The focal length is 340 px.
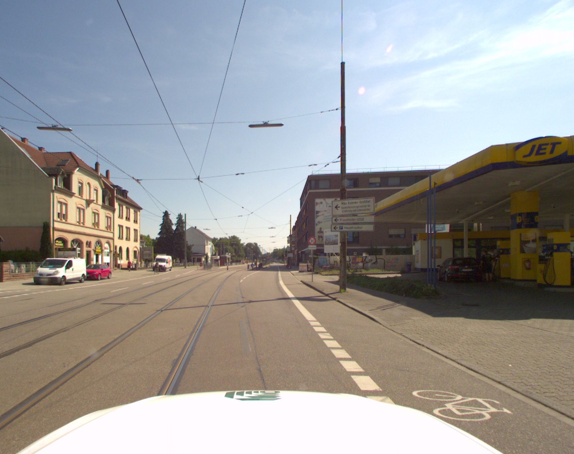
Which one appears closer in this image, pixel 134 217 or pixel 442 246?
pixel 442 246

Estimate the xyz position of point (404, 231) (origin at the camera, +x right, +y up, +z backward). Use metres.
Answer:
(20.36, -1.08, -63.64)

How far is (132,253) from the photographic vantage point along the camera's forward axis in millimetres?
56866

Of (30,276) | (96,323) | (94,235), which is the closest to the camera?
(96,323)

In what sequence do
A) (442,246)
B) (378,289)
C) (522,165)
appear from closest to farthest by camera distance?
1. (522,165)
2. (378,289)
3. (442,246)

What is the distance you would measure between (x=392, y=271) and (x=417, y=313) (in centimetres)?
2430

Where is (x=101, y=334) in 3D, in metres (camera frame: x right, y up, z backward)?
(-3.89, -2.20, -6.47)

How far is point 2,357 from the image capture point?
4728mm

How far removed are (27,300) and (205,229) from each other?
63.1 m

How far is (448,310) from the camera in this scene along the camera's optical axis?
10425 millimetres

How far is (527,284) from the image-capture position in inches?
652

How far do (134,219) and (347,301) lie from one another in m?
55.1

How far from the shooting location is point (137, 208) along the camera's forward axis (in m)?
60.0

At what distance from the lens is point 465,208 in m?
24.9

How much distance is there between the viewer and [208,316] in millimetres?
8928

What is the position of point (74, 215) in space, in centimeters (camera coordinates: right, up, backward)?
(-2560, 141, -3816)

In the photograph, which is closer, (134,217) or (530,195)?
(530,195)

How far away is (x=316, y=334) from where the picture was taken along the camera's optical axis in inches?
281

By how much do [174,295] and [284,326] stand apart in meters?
8.53

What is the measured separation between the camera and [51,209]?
3362 cm

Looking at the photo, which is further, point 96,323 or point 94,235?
point 94,235

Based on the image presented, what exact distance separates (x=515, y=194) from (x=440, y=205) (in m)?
4.47

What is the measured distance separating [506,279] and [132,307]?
1935 centimetres
